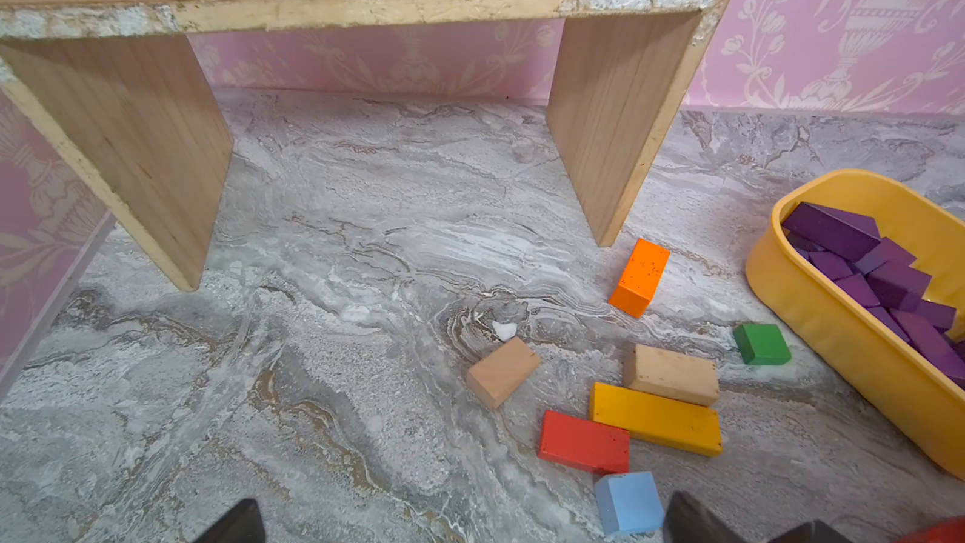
**How far to the left or right of where the gripper is pointing is the blue cube at pixel [625, 492]?**
100 millimetres right

**Q: how far are the fingertips from the dark purple brick at pixel [925, 336]?**
422 millimetres

**Is the orange block at pixel [637, 285] found on the right side of the jaws from the camera's view? (yes/no)**
yes

**How far across, left or right, is the red block at pixel [581, 444] from the jaws?**
81 millimetres right

**So how far away from us is the blue cube at pixel [625, 492] in this picture?**
256 millimetres

**How far forward of the tool tip is the orange block at pixel [637, 285], along the tool axis?**
243 millimetres

